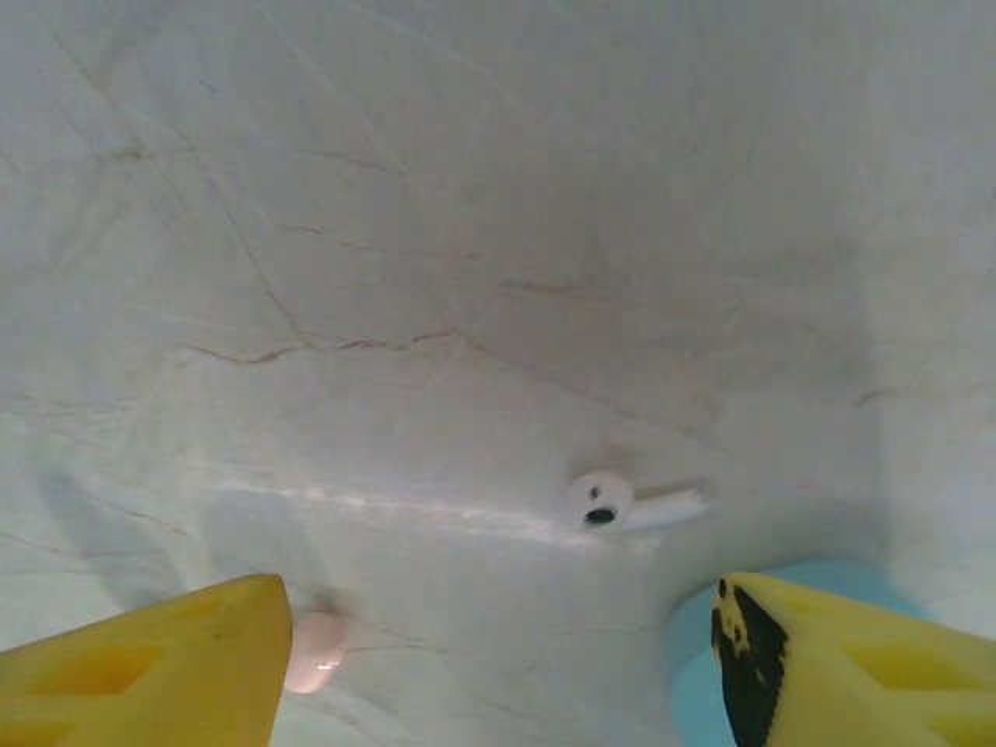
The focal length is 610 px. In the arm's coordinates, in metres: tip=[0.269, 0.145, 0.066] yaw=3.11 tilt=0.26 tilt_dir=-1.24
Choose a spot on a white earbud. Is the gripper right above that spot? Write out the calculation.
White earbud: at (618, 501)
Going straight down, the gripper lands at: (520, 473)
Error right in the image ≈ 0.023 m
Error up in the image ≈ -0.007 m
Image right, in the arm's axes = (cos(yaw), sin(yaw)) = (cos(3.11), sin(3.11)) = (-1.000, 0.032)
Image up, in the arm's axes = (-sin(yaw), cos(yaw)) = (-0.032, -1.000)
Move = error right × image right + error up × image up = 0.023 × (-1.000, 0.032) + (-0.007) × (-0.032, -1.000) = (-0.023, 0.008) m
Goal = tip + move = (0.269, 0.145) + (-0.023, 0.008) = (0.246, 0.153) m
Distance to move = √((-0.023)² + 0.008²) = 0.024 m
Lined up (within 0.02 m)? 0.024 ≥ 0.02, so no
